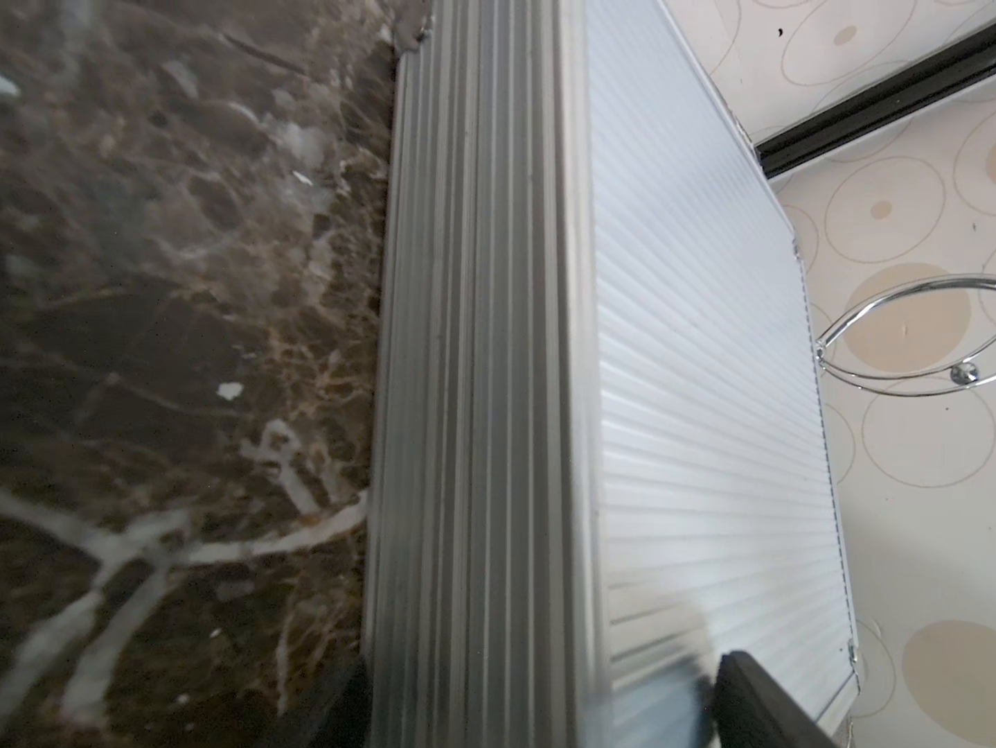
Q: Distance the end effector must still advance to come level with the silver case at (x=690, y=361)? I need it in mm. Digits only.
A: 45
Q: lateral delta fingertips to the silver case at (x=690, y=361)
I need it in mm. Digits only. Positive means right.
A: 38
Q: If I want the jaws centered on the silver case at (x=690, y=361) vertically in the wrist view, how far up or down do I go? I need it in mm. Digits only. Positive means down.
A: -47
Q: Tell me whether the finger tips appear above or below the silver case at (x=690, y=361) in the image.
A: below
